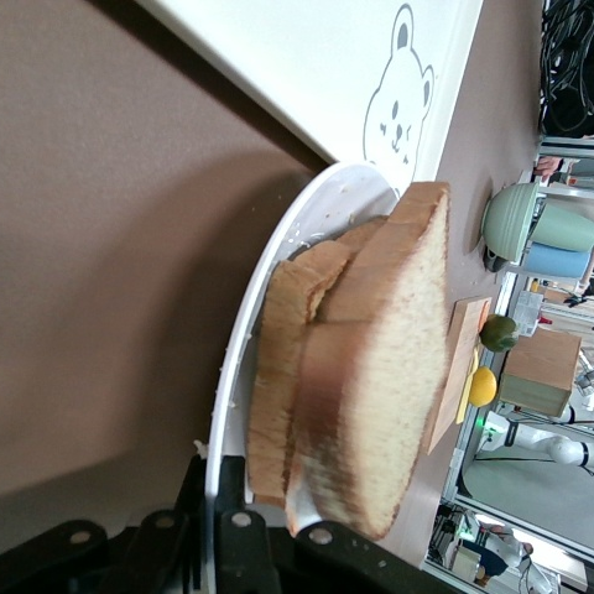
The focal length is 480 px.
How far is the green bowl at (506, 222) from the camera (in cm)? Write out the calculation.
Physical size ≈ 10.7 cm
Edges: (498, 255), (516, 183)
Apparent size = √((516 - 498)² + (255 - 183)²) = 74 px
Distance from the camera = focal length · physical size / apparent size = 480 · 10.7 / 74 = 69.4 cm
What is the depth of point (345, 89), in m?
0.225
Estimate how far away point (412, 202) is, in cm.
19.9
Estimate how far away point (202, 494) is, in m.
0.136
